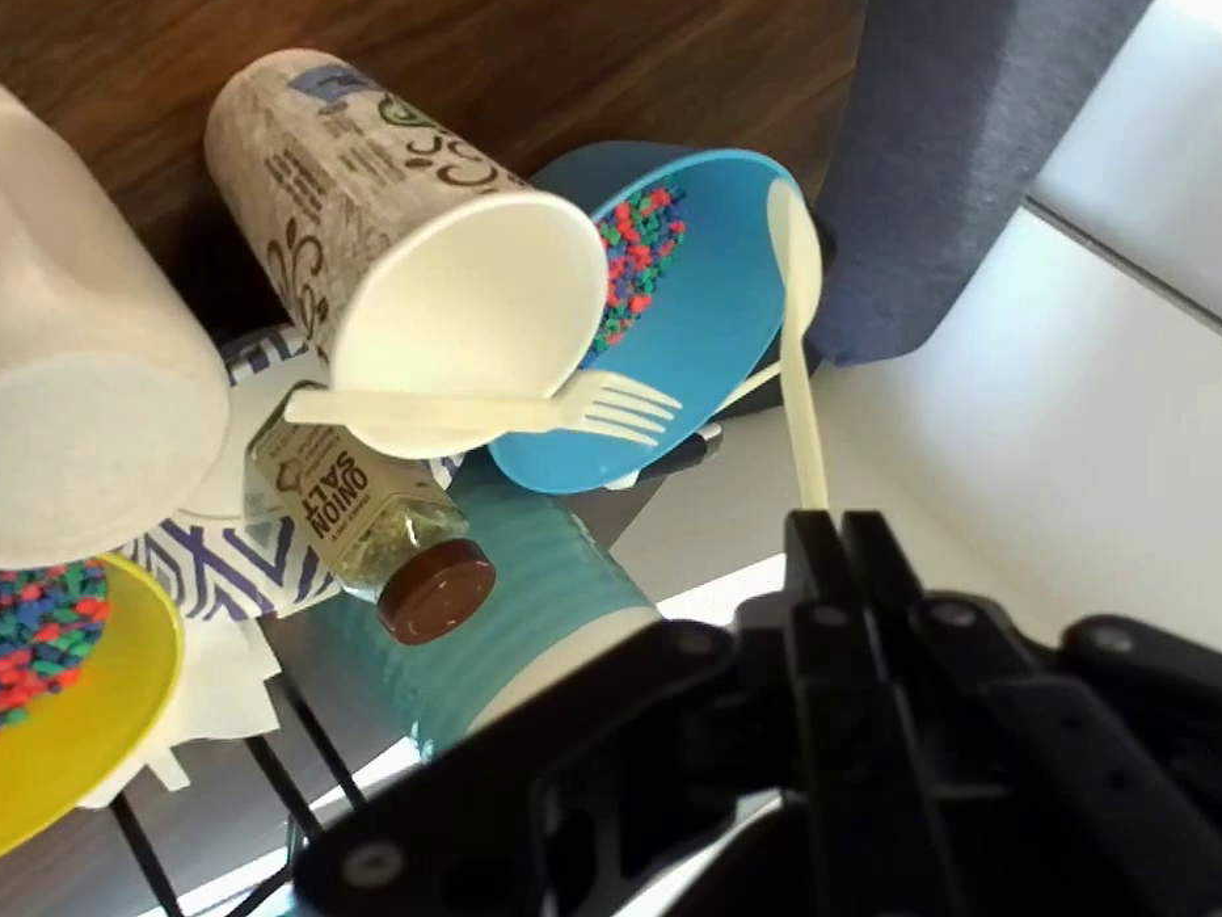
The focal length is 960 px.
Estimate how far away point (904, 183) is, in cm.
148.1
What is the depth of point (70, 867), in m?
0.523
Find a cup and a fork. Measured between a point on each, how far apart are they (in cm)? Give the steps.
Cup: pixel (432, 263), depth: about 24.4 cm
Fork: pixel (601, 403), depth: about 34.1 cm
Difference across the image: about 4.7 cm
Depth difference = 34.1 - 24.4 = 9.7 cm
Distance = sqrt(difference across the image^2 + depth difference^2) = sqrt(4.7^2 + 9.7^2) = 10.8 cm
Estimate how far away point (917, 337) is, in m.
1.692
